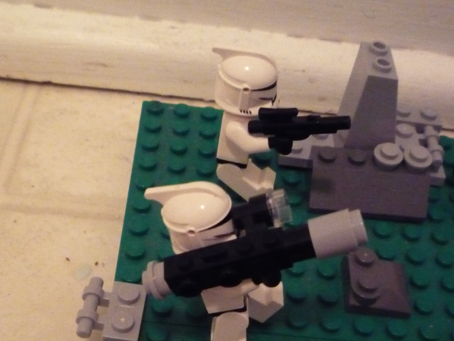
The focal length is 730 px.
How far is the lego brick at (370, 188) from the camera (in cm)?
19.9
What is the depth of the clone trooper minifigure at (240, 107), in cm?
18.4
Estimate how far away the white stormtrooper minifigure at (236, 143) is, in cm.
18.4
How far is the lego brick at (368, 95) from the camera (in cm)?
19.8
